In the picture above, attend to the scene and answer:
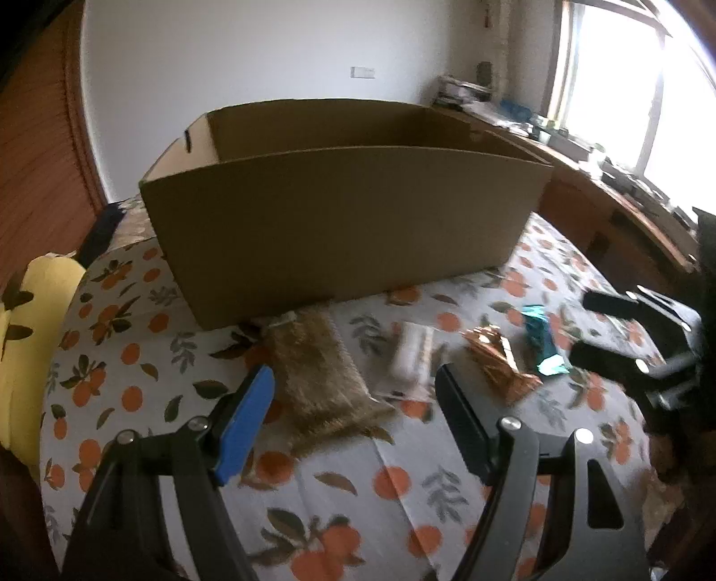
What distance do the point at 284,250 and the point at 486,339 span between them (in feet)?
0.502

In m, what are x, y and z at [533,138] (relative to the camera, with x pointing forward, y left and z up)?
(1.206, -1.081, 0.962)

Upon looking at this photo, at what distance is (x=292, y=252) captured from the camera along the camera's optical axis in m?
0.159

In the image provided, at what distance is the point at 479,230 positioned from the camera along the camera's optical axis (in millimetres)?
207

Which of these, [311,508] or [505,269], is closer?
[311,508]

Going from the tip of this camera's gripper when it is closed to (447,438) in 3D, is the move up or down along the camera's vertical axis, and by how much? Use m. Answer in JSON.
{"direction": "down", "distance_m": 0.052}

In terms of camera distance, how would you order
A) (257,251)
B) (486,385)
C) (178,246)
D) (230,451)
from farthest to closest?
1. (486,385)
2. (257,251)
3. (178,246)
4. (230,451)

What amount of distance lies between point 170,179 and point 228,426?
0.357 ft

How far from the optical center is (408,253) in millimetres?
199

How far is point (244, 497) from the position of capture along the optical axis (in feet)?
0.366

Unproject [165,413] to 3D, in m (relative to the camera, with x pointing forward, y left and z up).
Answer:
(0.136, 0.124, -0.076)

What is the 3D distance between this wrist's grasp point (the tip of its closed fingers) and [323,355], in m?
0.033

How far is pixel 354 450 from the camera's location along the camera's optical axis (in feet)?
0.456

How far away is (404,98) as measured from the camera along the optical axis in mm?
1647

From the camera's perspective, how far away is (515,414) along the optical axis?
0.155 meters

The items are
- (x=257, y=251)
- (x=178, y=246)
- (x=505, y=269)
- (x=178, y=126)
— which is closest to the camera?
(x=178, y=246)

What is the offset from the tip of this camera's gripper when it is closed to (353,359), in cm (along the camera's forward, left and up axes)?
(5.1, 0.1, -0.8)

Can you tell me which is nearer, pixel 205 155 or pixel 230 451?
pixel 230 451

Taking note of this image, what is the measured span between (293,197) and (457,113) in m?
2.007

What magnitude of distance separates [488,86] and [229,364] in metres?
2.408

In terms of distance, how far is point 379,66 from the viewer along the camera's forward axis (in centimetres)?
140.8

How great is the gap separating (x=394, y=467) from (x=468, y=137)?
33.4 centimetres

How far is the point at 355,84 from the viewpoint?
4.853 ft

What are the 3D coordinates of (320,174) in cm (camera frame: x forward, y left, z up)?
(12.7, 1.8, 6.1)

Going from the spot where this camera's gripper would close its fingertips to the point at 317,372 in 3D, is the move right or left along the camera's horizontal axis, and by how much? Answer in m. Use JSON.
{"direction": "left", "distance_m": 0.021}

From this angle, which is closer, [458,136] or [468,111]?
[458,136]

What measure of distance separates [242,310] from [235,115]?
247 millimetres
